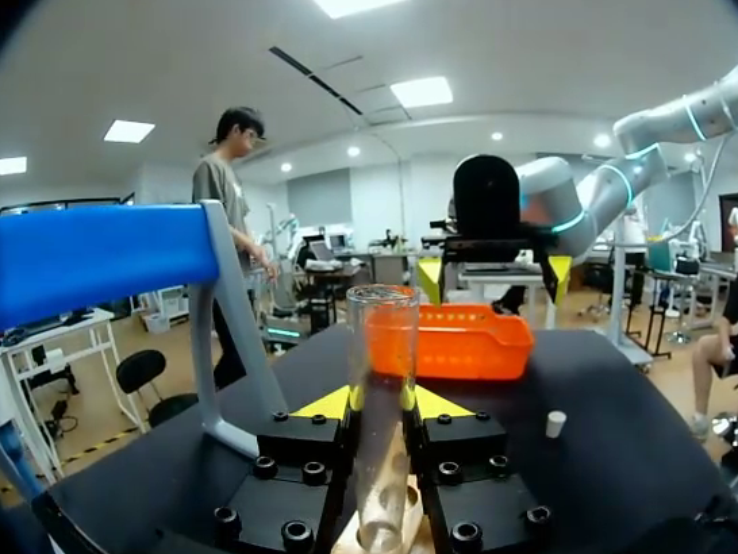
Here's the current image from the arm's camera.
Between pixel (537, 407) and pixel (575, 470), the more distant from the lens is pixel (537, 407).
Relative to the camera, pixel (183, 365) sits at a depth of 86.5 in.
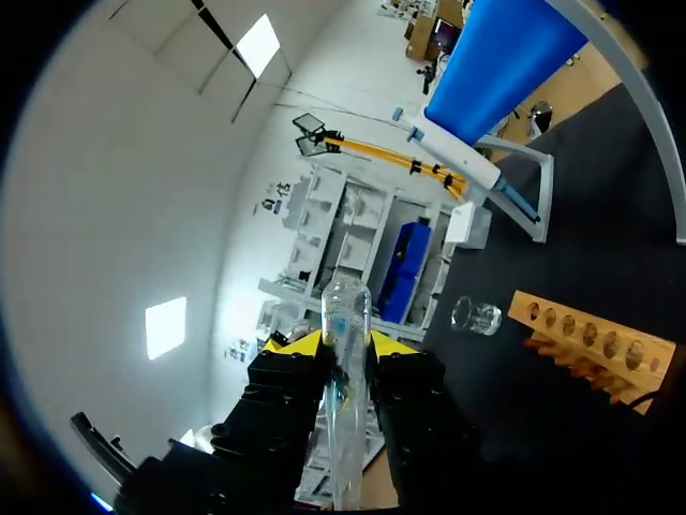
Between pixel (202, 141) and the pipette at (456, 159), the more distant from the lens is pixel (202, 141).
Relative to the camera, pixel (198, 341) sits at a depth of 89.9 in.
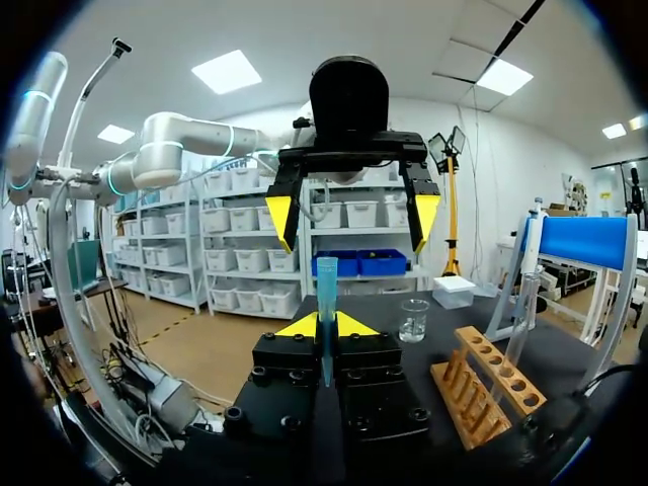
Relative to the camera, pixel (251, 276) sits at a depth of 78.9 in.
